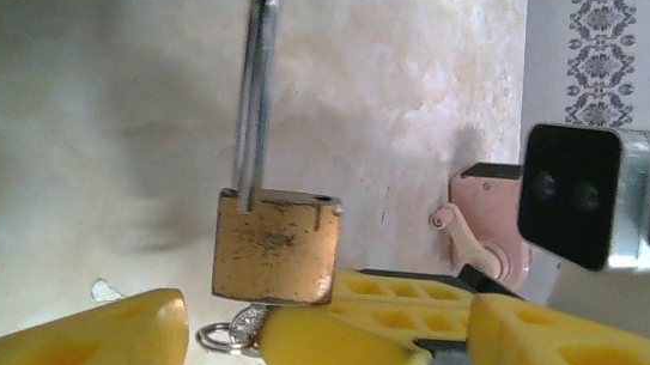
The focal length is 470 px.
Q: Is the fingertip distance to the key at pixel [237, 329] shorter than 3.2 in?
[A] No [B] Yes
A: [B]
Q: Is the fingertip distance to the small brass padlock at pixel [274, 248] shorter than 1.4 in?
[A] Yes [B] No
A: [A]
